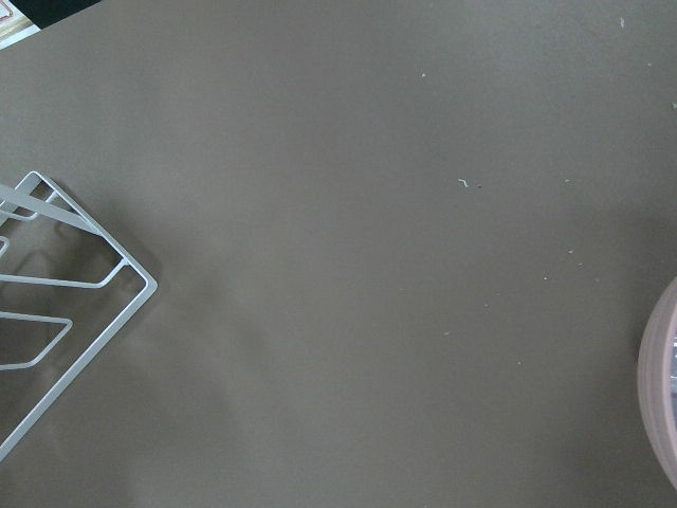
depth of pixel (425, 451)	32 centimetres
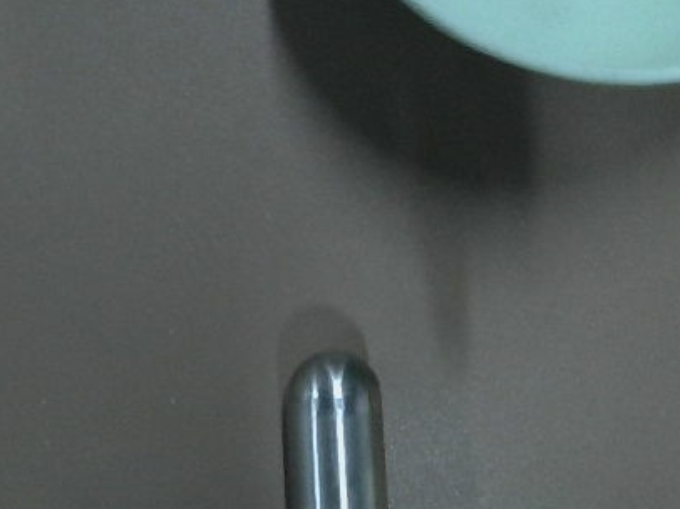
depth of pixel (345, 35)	19 centimetres
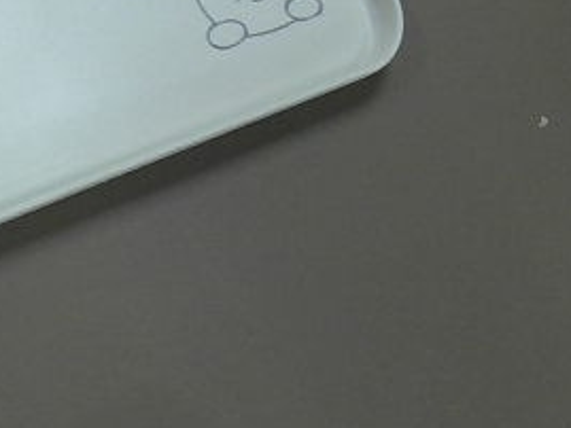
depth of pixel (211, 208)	38 centimetres
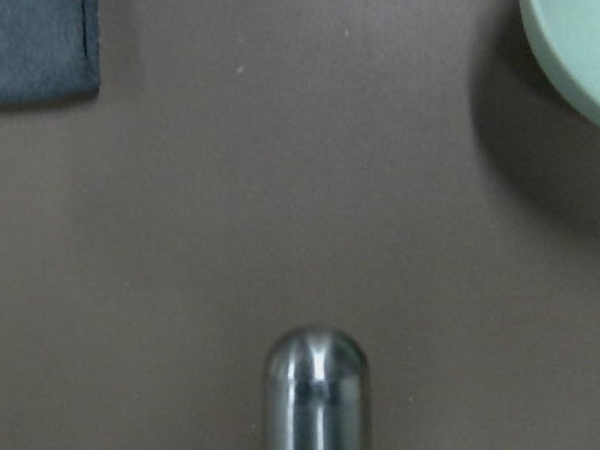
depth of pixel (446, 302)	25 centimetres
